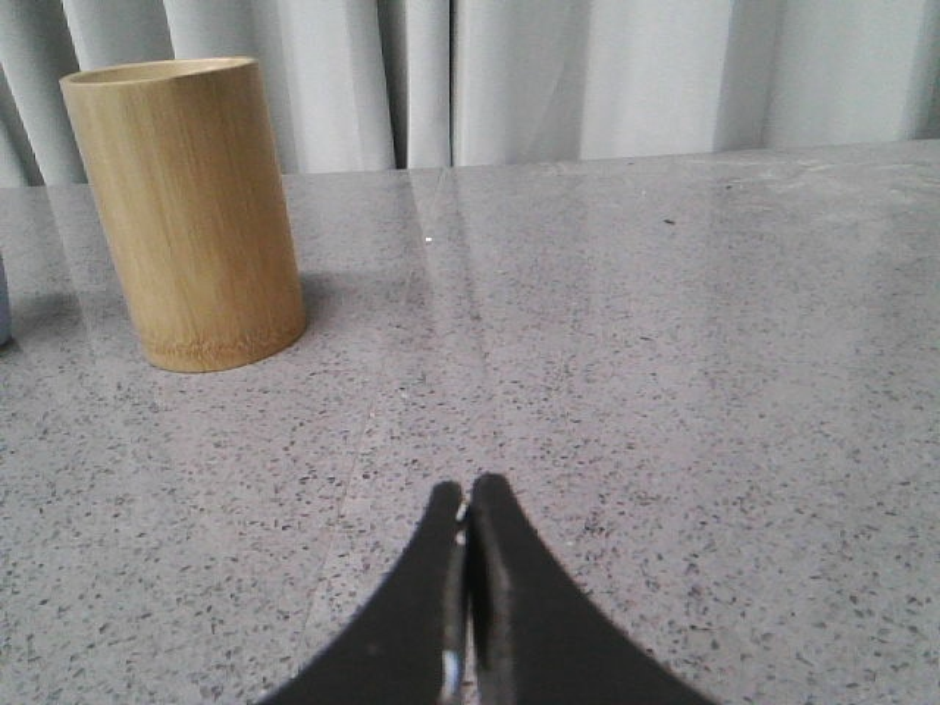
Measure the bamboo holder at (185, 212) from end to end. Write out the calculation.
Real size ≈ 15.0 cm
Edge pixels: (156, 62), (223, 369)
Apparent size = sqrt((223 - 156)^2 + (369 - 62)^2) = 314 px
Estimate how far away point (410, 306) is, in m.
0.390
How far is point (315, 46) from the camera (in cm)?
63.2
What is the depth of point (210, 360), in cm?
33.2
